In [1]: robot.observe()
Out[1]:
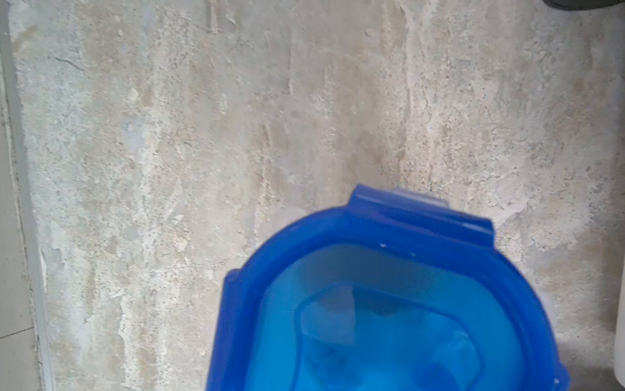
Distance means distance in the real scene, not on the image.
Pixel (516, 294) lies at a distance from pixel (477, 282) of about 0.9 cm.
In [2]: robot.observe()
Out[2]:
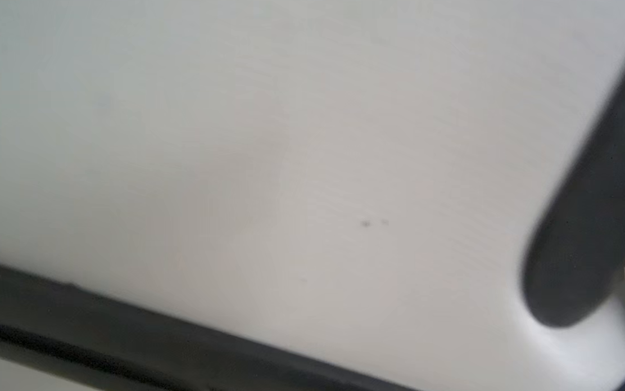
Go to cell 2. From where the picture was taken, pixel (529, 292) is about 5.2 cm away.
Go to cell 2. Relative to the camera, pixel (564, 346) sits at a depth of 5.8 cm.
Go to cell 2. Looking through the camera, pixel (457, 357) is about 6.0 cm away.
